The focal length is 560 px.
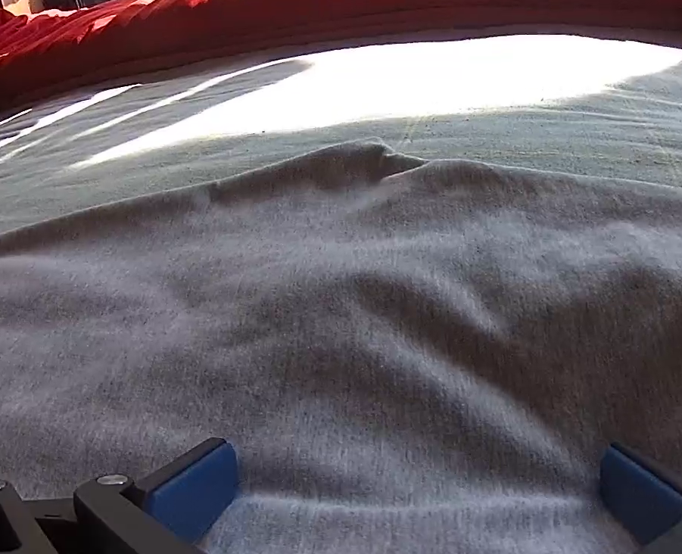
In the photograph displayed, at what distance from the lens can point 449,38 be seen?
67.3 cm

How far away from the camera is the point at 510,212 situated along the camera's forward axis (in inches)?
8.76

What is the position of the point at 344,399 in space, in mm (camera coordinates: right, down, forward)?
(1, 35, 159)

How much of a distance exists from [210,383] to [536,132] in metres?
0.256

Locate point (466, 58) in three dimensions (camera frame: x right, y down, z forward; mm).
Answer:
(124, -228, 545)

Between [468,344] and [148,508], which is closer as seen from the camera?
[148,508]

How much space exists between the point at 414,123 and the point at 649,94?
20.4 centimetres

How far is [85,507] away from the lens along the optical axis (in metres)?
0.079

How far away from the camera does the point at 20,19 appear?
1192 mm

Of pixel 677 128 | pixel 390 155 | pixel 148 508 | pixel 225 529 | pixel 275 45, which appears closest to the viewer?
pixel 148 508

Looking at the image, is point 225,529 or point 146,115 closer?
point 225,529

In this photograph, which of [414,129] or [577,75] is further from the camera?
[577,75]

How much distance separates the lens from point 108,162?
17.43 inches

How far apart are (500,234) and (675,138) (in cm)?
18.8

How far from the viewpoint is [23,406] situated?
7.18 inches

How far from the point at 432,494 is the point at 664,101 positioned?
0.396 meters

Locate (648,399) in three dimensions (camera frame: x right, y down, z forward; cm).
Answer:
(8.4, 3.3, 13.6)

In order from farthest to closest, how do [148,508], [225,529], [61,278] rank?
[61,278]
[225,529]
[148,508]

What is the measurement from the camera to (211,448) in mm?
128

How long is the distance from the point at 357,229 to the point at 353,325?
0.228ft

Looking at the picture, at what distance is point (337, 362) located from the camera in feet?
0.561

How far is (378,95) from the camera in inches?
17.82

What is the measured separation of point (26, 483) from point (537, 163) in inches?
10.96
